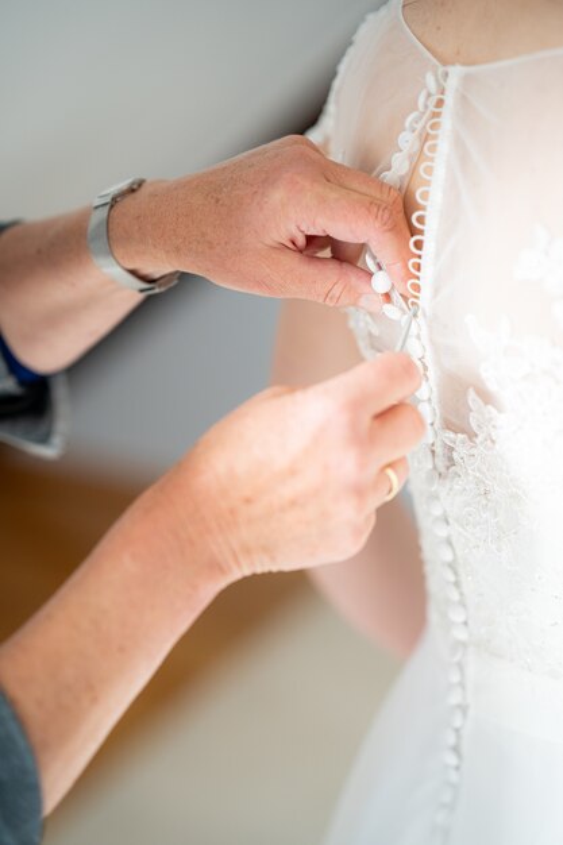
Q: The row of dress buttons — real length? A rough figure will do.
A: 16 inches.
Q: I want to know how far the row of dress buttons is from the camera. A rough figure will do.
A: 33 inches.
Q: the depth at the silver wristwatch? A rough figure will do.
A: 36 inches.
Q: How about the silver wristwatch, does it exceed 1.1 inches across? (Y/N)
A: Y.
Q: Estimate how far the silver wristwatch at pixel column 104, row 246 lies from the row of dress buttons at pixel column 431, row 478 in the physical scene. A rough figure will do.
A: 9 inches.
